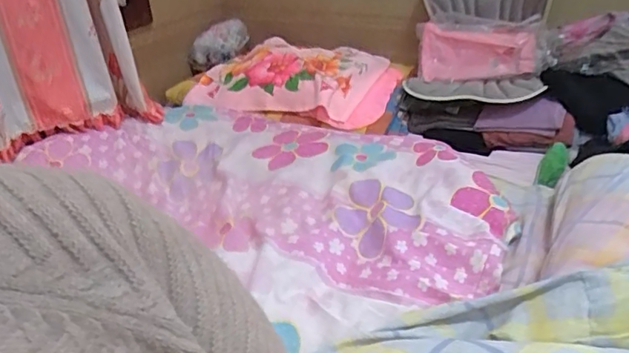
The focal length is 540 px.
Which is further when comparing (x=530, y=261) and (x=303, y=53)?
(x=303, y=53)

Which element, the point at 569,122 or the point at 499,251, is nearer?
the point at 499,251

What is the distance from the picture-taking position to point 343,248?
3.390 ft

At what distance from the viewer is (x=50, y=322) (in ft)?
0.59

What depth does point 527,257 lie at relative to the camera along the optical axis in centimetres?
99.8

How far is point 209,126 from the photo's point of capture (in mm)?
1577

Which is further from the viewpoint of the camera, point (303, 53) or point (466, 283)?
point (303, 53)

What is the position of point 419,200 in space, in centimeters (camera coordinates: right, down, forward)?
(21.6, 5.0, 111.1)

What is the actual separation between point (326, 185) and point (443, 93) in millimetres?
545

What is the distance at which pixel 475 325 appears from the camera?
802 millimetres

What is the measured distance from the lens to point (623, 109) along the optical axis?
1.33 m

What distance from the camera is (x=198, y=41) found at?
201.3 cm

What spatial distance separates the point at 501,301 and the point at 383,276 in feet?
0.72

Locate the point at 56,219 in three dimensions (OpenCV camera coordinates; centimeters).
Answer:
(-9.4, 1.6, 19.7)

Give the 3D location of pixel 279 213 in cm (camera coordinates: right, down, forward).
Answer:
(-7.2, 7.5, 110.8)

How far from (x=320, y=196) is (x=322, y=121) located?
0.43 meters

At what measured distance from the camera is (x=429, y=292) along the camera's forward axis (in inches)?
35.00

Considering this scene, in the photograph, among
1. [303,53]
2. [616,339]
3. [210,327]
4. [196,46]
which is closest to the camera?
[210,327]

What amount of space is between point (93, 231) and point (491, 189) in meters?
1.04

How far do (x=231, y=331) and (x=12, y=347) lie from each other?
0.09 meters

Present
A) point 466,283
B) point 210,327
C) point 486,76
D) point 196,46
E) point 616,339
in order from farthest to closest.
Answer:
point 196,46 > point 486,76 > point 466,283 > point 616,339 > point 210,327

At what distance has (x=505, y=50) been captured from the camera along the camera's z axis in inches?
60.09

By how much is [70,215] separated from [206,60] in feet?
6.12
